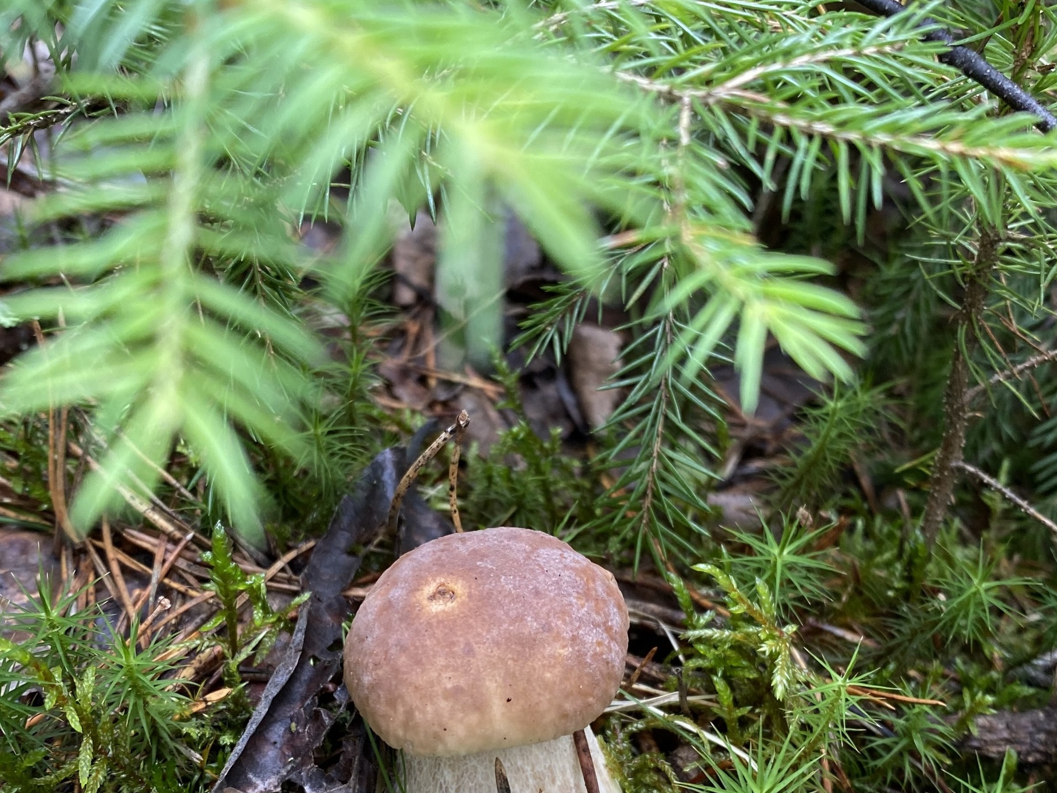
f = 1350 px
Q1. Measured from the camera, is the surface at [208, 666] farther than the mushroom near [493, 681]? Reply YES or NO.
A1. YES.

Q2. camera to the white mushroom stem near [527, 779] distance pls
Give it in centimetres. A rough figure will do. Write numbers in words.
A2. Thirty centimetres.

Q3. Range to the decaying wood piece near [308, 723] (centimetres)? A rough figure will do. Write numbers in words.
A3. Thirty-one centimetres.

Q4. What is the distance between the camera and the surface at [219, 792] (centimetres)? A rough figure will do. Write numbers in words.
A4. Thirty centimetres.

Q5. Work out which of the surface at [325, 735] and the surface at [339, 488] is closer to the camera.
A5. The surface at [325, 735].

